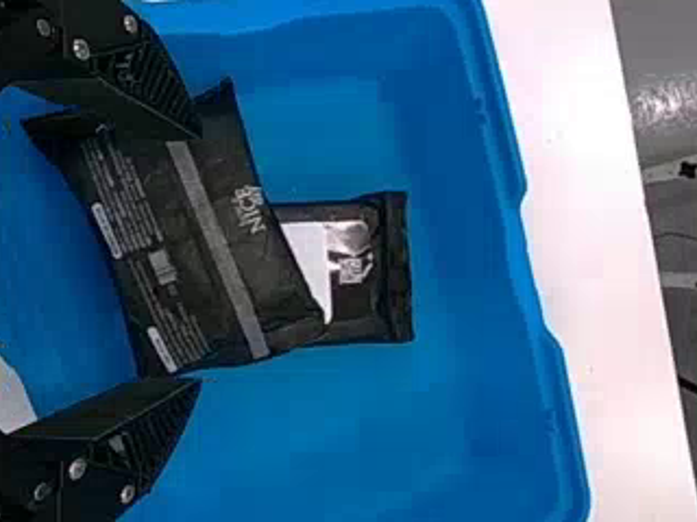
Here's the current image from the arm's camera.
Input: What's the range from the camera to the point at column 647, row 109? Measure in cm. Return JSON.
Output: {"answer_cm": 149}
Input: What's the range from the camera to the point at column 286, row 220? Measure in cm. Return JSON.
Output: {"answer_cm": 25}
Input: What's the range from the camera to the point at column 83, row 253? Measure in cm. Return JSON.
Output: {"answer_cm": 23}
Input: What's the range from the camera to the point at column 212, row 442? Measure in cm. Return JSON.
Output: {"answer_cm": 26}
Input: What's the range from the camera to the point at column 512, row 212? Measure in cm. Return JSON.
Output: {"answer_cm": 25}
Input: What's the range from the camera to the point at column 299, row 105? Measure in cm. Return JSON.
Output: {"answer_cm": 27}
